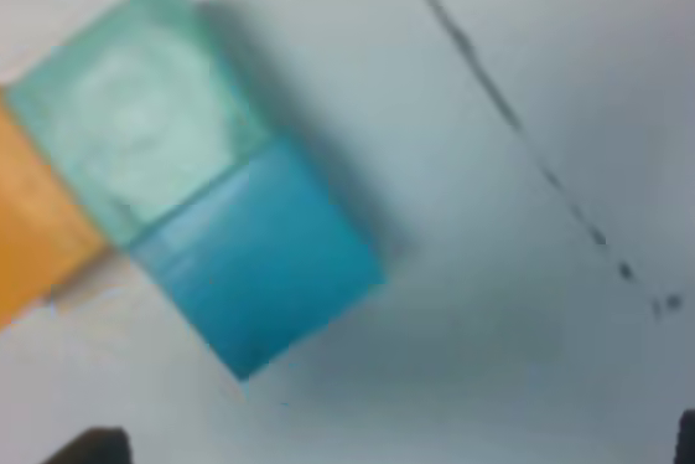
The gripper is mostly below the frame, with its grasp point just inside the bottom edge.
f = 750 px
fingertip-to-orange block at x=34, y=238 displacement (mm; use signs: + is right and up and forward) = [-70, 19, 49]
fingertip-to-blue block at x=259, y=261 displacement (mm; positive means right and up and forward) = [-24, 14, 47]
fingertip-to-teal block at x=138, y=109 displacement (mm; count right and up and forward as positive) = [-47, 45, 51]
